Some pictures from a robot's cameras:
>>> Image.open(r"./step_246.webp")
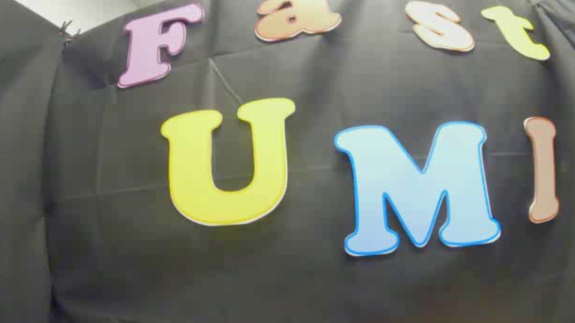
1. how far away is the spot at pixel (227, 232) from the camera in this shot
710 millimetres
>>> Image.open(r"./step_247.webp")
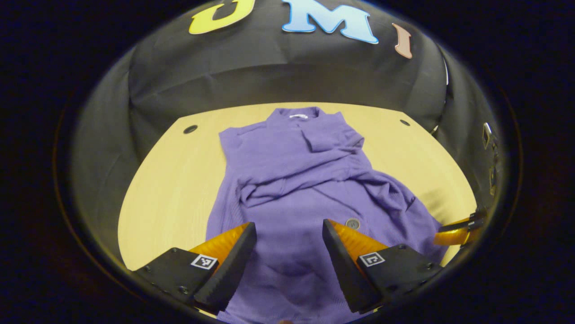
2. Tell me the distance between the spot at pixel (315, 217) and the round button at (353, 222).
56 millimetres
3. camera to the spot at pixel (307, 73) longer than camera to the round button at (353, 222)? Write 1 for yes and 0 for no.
1
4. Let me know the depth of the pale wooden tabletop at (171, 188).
227 millimetres
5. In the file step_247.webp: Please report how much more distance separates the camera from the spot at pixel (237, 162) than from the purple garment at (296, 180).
34 millimetres
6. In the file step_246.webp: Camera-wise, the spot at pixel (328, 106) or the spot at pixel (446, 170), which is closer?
the spot at pixel (446, 170)
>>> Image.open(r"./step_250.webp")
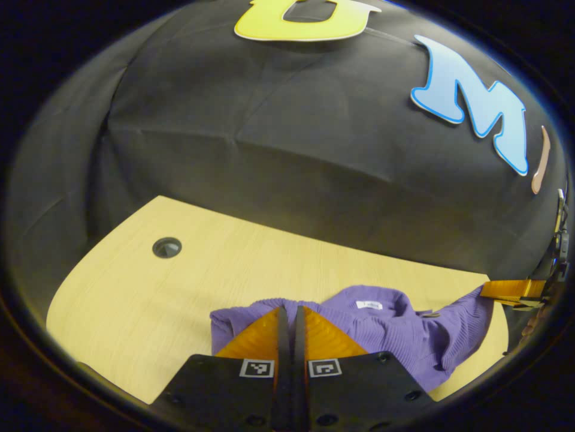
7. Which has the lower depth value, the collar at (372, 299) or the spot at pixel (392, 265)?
the collar at (372, 299)
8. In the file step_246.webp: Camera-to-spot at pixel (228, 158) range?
792 millimetres
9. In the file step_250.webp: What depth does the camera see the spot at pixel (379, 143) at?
293 millimetres
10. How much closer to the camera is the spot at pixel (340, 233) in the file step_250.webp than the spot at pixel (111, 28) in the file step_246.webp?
639 millimetres
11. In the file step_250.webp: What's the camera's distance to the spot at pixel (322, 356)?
68 millimetres
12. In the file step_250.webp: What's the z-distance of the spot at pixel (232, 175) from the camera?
396 millimetres
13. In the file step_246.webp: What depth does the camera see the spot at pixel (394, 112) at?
746 millimetres
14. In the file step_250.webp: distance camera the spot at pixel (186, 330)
182 millimetres
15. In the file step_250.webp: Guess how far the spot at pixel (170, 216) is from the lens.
388 millimetres
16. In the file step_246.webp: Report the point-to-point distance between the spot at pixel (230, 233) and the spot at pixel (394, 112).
543 millimetres
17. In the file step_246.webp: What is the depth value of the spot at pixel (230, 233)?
709 millimetres
